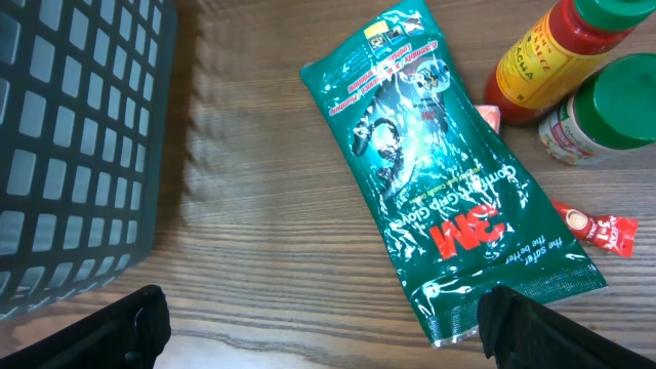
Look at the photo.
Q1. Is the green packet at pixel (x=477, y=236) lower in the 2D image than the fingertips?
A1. no

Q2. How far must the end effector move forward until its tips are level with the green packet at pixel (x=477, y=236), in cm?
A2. 16

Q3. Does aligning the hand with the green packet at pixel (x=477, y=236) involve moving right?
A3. yes

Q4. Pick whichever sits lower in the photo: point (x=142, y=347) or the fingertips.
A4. point (x=142, y=347)

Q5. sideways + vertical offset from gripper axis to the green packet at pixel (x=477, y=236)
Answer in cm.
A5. 12 right, then 8 down

